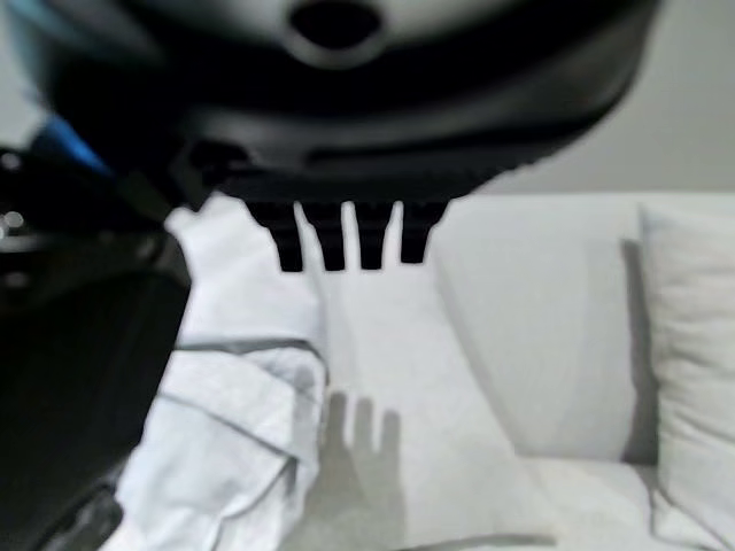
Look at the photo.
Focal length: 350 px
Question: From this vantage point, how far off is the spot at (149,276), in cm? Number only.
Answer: 6.7

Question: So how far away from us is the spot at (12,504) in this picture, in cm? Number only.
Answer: 5.9

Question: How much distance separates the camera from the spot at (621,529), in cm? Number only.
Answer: 29.9

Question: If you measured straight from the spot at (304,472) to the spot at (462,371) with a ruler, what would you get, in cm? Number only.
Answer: 16.9

